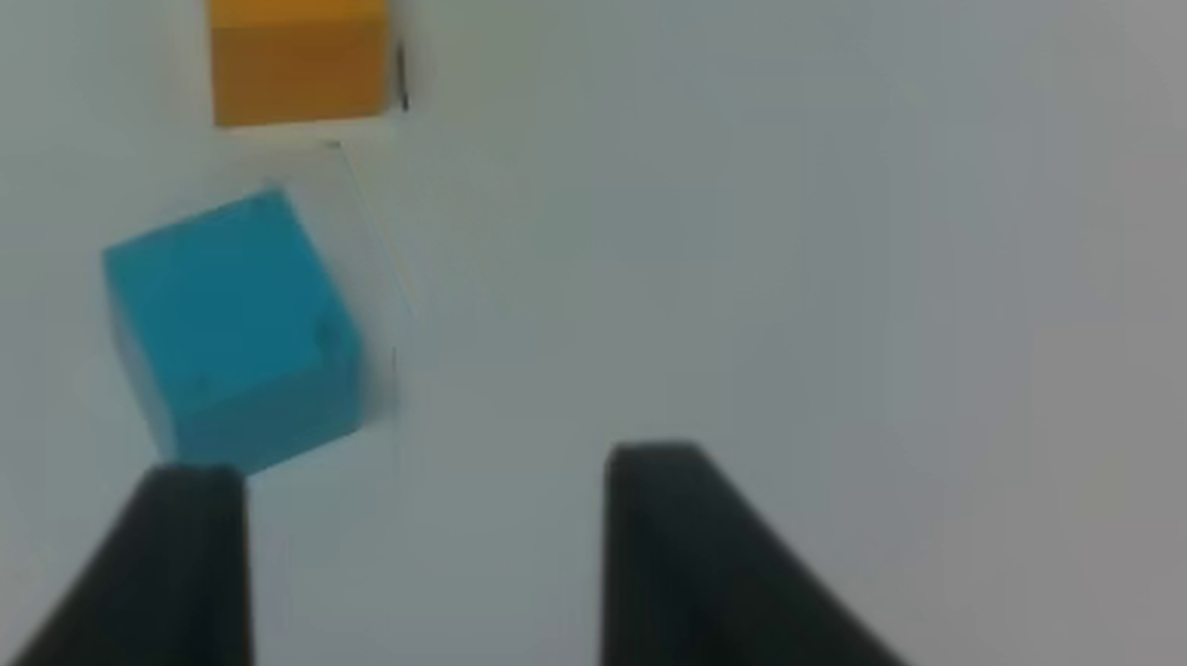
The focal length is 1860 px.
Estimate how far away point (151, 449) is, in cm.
39.0
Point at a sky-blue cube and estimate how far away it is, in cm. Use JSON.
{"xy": [234, 329], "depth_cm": 36.7}
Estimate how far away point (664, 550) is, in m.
0.10
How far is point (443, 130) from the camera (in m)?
0.45
